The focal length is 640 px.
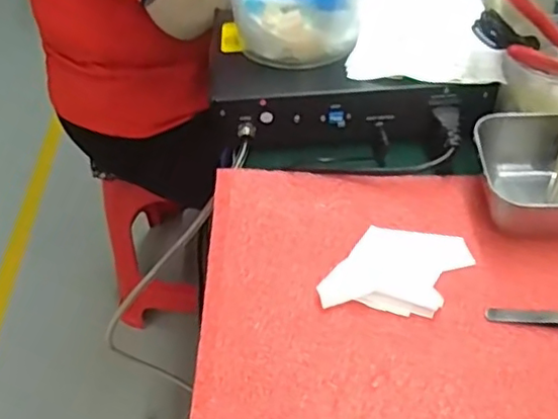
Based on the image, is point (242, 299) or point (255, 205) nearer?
point (242, 299)

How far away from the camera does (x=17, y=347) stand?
1.26 metres

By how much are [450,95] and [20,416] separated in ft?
3.42

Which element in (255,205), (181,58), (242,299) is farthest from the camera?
(181,58)

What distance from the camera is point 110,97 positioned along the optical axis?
87.9 cm

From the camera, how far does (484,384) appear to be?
1.252 feet

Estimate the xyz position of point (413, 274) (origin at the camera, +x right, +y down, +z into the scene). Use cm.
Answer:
(9.4, 4.6, 43.9)

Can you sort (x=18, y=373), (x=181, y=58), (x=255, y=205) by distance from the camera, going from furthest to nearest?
(x=18, y=373), (x=181, y=58), (x=255, y=205)

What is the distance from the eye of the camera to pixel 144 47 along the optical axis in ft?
2.67

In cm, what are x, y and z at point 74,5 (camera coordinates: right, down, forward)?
(-25.6, -25.5, 82.3)

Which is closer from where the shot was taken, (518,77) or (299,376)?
(299,376)

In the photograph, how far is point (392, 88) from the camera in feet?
1.73

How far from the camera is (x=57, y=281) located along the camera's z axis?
132.8 centimetres

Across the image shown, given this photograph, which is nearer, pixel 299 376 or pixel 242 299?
pixel 299 376

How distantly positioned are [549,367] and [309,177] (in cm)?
22.7

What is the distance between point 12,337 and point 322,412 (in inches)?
41.58

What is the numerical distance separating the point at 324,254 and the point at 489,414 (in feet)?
0.52

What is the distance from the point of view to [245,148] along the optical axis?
0.53 m

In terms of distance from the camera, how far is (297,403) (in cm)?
38.0

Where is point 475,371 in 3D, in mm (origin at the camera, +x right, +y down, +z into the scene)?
(122, 101, 388)

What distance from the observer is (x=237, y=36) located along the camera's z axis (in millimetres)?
574

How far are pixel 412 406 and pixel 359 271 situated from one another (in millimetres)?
102

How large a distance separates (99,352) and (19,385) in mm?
154
